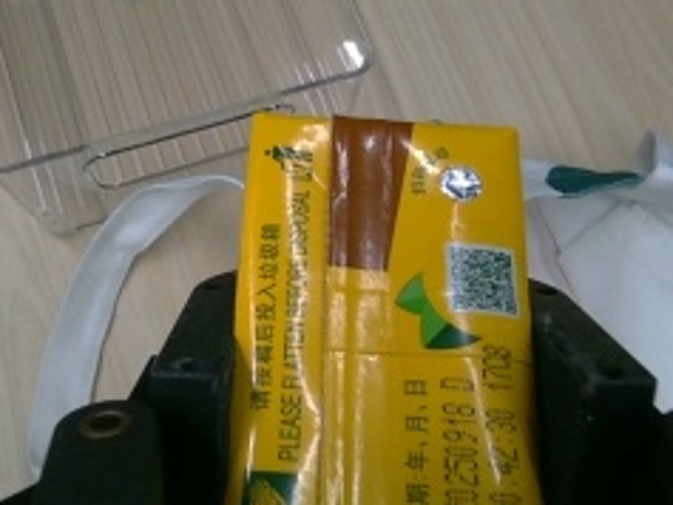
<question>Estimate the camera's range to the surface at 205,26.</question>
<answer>32.8 centimeters.</answer>
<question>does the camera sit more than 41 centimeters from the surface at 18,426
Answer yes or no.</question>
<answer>No.</answer>
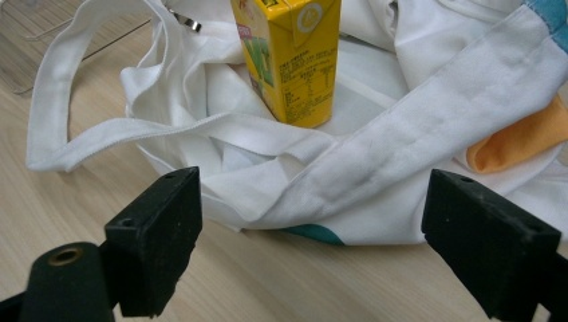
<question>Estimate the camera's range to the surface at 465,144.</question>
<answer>15.4 centimeters.</answer>
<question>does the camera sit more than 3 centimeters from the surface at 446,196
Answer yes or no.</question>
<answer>Yes.</answer>
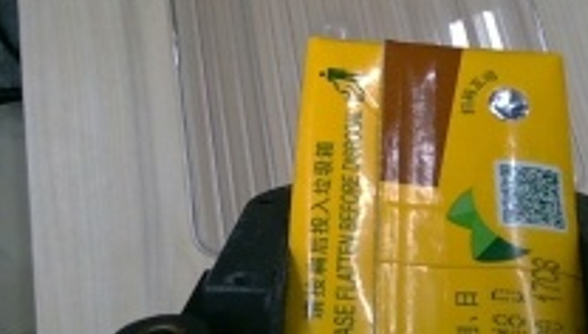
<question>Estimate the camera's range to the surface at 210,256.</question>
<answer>30.4 centimeters.</answer>
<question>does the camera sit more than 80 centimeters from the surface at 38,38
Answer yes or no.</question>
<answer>No.</answer>
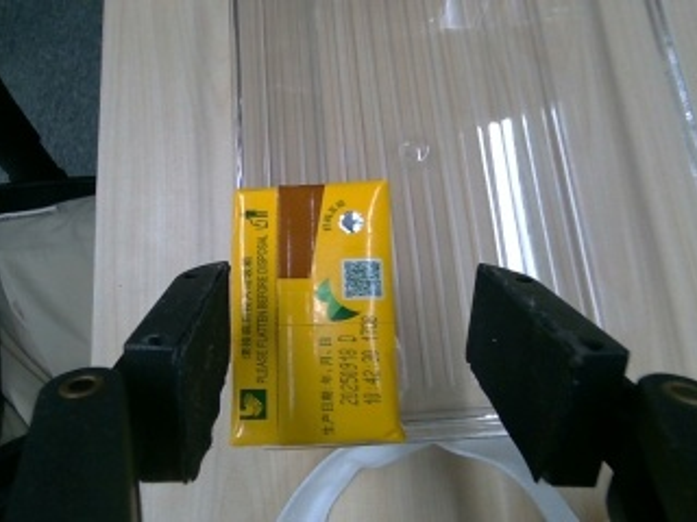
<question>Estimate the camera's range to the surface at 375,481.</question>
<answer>20.9 centimeters.</answer>
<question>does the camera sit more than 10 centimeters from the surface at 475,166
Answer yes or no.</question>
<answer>Yes.</answer>
